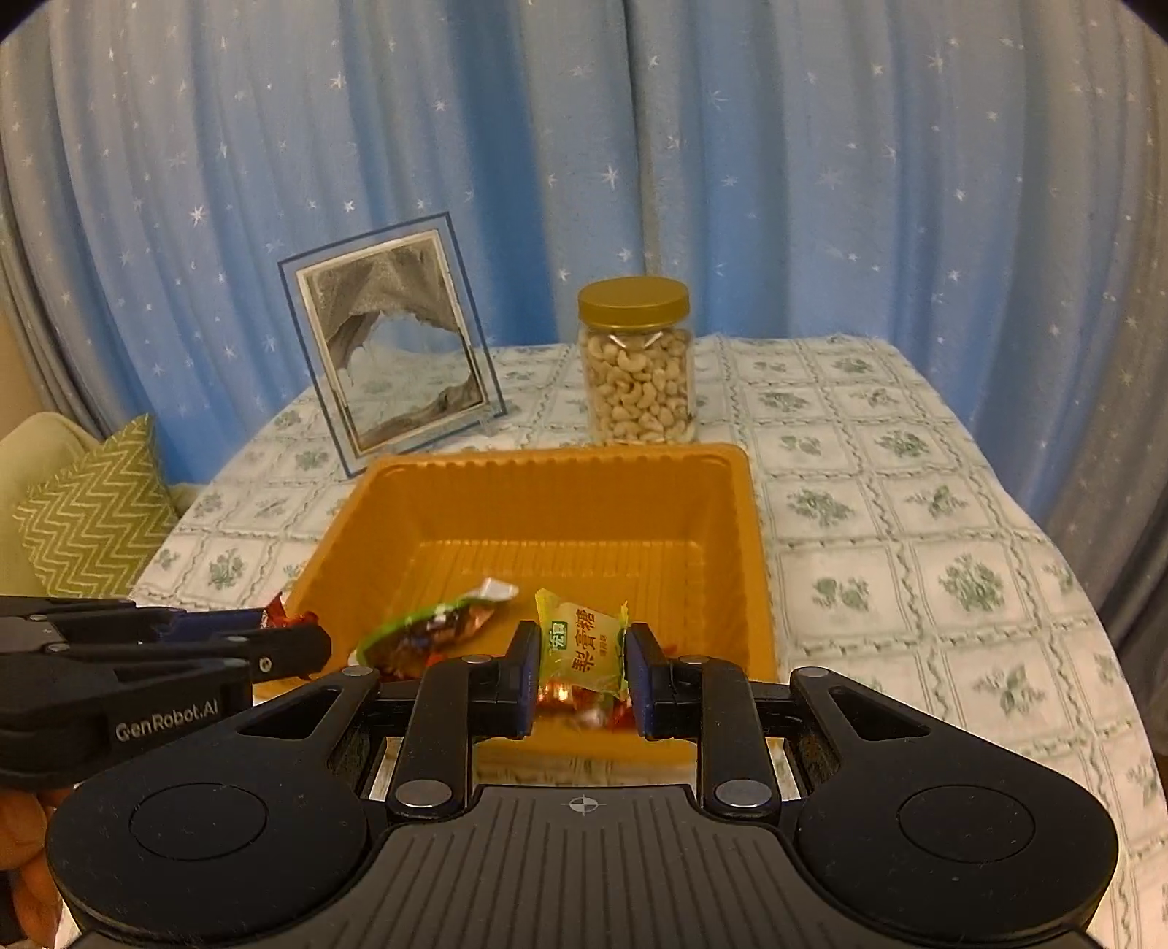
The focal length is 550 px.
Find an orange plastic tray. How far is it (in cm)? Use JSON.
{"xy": [655, 528], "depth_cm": 37.4}
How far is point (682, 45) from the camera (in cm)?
46.9
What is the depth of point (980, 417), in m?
0.742
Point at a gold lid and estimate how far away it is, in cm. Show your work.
Location: (614, 304)
Edge pixels: (578, 303), (689, 303)
Size in pixels = 689 - 578 = 111 px
Real size ≈ 8.9 cm
Distance from the camera = focal length × real size / size in pixels = 550 × 8.9 / 111 = 44.1 cm
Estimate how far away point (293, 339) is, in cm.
80.3
